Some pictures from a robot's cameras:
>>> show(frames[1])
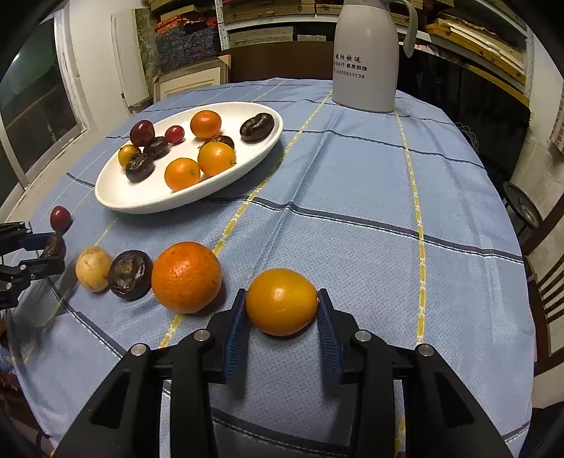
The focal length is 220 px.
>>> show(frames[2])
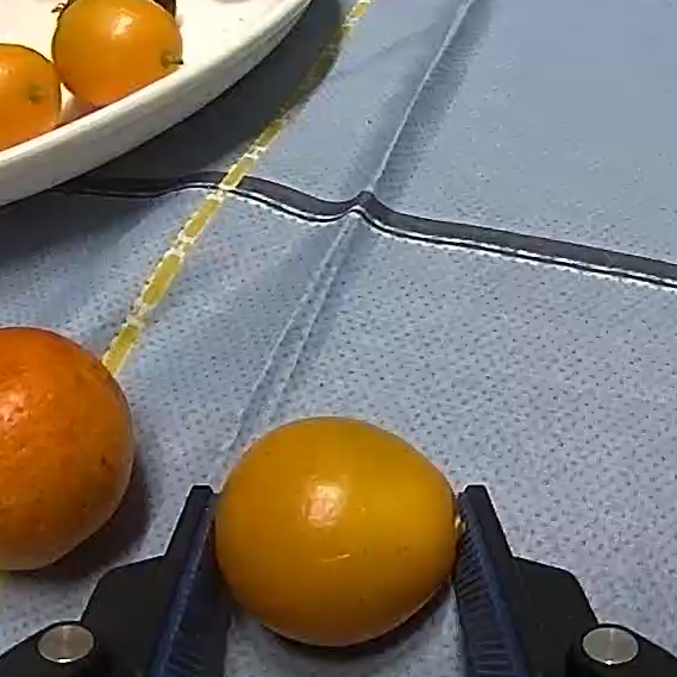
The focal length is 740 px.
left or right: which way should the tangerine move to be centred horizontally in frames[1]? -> right
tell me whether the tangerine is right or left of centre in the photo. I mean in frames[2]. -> left
